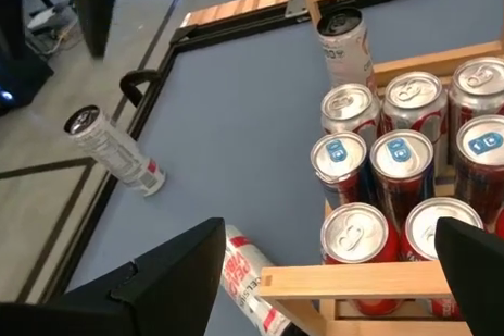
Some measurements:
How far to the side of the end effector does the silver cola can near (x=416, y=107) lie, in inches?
Right 4.0 in
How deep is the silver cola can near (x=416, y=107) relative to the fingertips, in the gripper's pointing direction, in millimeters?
Around 236 mm
